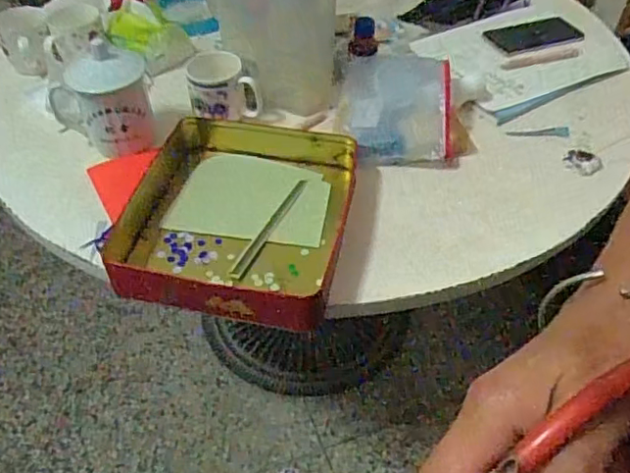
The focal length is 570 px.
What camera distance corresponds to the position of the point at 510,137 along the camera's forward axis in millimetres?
808

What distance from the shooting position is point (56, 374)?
52.76 inches

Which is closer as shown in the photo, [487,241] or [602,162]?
[487,241]

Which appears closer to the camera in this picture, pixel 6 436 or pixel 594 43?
pixel 594 43

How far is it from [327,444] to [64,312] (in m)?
0.766

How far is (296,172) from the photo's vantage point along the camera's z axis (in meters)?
0.753

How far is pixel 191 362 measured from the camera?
4.501ft

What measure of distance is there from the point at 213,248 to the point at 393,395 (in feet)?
2.682

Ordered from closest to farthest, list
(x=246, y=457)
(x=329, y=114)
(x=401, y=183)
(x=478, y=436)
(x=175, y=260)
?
(x=478, y=436), (x=175, y=260), (x=401, y=183), (x=329, y=114), (x=246, y=457)

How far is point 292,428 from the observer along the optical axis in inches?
49.88

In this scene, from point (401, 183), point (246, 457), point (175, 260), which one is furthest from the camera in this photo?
point (246, 457)

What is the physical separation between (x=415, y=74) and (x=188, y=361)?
874 mm

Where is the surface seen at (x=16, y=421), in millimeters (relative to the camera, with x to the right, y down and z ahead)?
(-667, 412, 1249)

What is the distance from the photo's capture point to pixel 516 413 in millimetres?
237

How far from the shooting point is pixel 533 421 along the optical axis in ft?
0.766

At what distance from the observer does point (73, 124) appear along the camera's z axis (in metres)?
0.777

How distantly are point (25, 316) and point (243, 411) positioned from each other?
0.645 m

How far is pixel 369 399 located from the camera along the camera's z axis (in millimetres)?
1326

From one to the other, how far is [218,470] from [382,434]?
364 millimetres

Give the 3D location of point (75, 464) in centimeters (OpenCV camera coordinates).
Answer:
(-50.7, 48.3, 119.2)

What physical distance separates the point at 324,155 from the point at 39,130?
419mm

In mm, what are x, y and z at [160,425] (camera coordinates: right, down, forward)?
(-344, 419, 1259)
